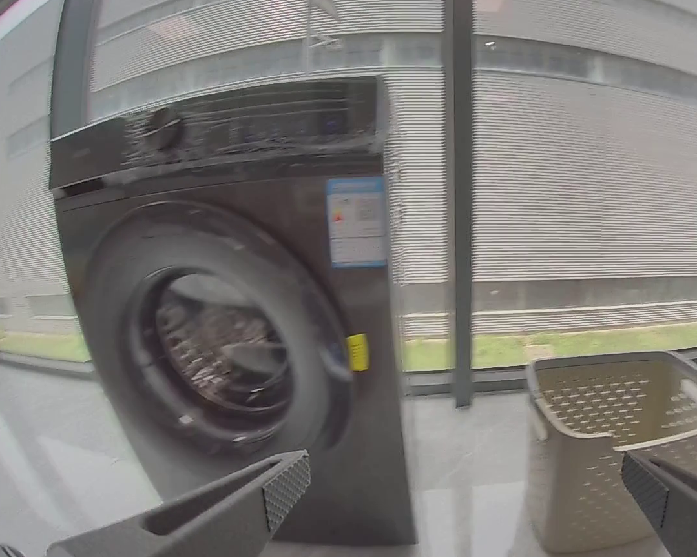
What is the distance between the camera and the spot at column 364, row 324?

44.3 cm.

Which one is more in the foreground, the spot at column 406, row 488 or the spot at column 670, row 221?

The spot at column 406, row 488.

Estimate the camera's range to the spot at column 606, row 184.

82.7 cm.

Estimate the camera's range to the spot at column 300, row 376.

49.1 cm.

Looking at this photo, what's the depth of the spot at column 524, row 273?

96.0 cm.

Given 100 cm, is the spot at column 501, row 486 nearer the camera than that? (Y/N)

Y.

